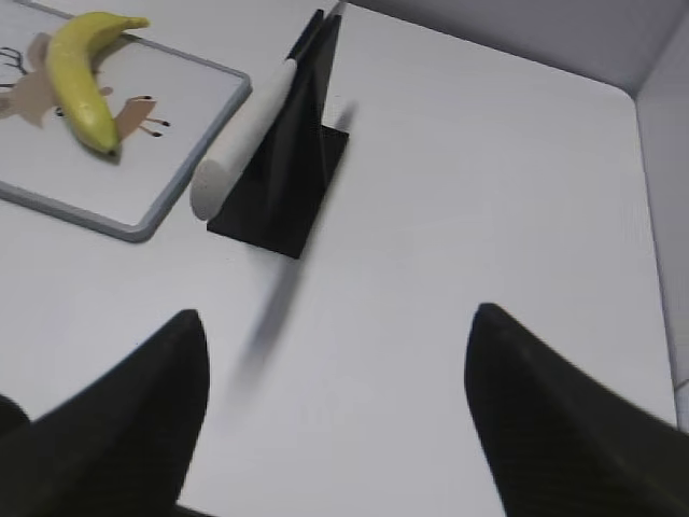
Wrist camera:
does the knife stand located at <282, 162> fall within 20 centimetres of gripper tips
Return a boolean.
false
